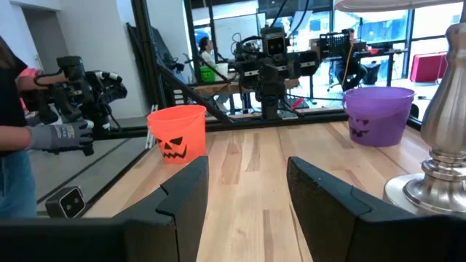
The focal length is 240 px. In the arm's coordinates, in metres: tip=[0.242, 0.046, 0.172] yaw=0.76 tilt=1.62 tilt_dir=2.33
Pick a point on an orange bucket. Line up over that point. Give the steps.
Orange bucket: pixel (175, 123)
Going straight down, the gripper lands: below the image
Error right in the image ≈ -0.146 m
Error up in the image ≈ 0.414 m
Image right, in the arm's axes = (cos(yaw), sin(yaw)) = (cos(0.76), sin(0.76)) = (0.725, 0.689)
Image up, in the arm's axes = (-sin(yaw), cos(yaw)) = (-0.689, 0.725)
Move = error right * image right + error up * image up = -0.146 * (0.725, 0.689) + 0.414 * (-0.689, 0.725) = (-0.391, 0.200) m
New position = tip + move = (0.242, 0.046) + (-0.391, 0.200) = (-0.149, 0.246) m
Distance to move = sqrt((-0.391)^2 + 0.200^2) = 0.439 m
Lined up to begin with (within 0.02 m)? 0.439 >= 0.02, so no
